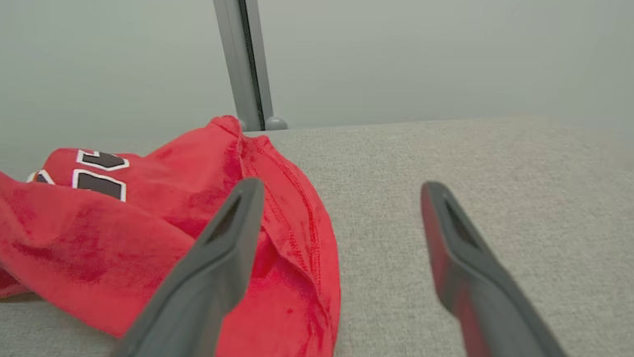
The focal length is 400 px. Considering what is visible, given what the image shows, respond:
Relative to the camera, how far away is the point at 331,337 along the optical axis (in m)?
0.20

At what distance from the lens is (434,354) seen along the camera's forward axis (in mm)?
195

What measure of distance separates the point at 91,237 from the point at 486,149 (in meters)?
0.31

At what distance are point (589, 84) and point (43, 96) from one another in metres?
0.93

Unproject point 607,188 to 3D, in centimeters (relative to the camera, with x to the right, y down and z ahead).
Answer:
(22.7, 0.8, 29.5)

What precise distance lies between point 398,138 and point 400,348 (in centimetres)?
23.0

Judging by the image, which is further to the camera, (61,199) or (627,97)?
(627,97)

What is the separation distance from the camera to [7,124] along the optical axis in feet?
2.40

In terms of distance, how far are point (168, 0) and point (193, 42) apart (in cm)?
6.7

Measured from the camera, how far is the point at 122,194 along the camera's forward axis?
249 mm

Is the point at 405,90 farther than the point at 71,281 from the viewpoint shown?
Yes

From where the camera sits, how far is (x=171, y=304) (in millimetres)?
71

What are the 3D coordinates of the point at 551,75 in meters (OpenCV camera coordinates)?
(0.393, -0.172, 0.639)

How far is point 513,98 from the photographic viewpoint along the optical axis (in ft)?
2.18

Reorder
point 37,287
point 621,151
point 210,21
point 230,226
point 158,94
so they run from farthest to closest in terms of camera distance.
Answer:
point 158,94
point 210,21
point 621,151
point 37,287
point 230,226

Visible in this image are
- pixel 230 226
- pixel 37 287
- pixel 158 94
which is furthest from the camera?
pixel 158 94

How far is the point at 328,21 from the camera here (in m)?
0.61

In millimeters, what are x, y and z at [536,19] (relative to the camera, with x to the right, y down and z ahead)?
(340, -248, 592)

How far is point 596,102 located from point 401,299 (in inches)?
25.68

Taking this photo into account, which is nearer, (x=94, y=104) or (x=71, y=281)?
(x=71, y=281)

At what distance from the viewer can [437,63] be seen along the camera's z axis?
0.64 m

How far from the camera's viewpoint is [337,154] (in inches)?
14.28

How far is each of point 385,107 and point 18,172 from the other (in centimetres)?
51.0
